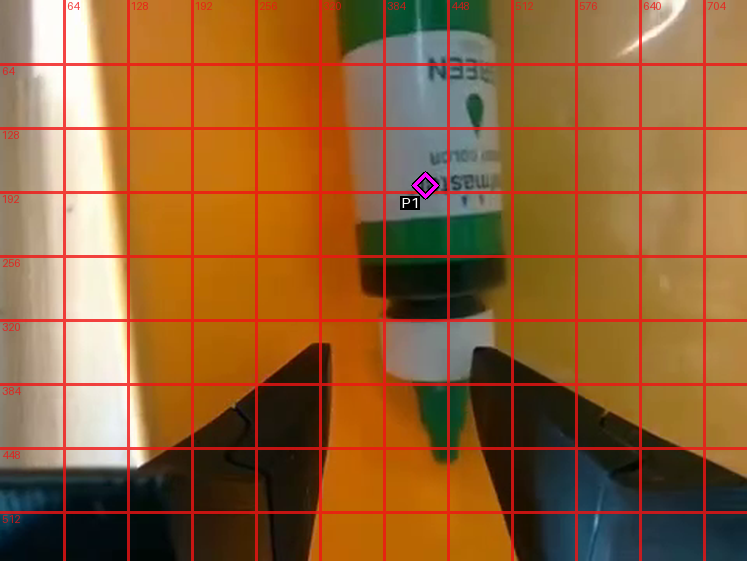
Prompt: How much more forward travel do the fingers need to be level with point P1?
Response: 0.008 meters

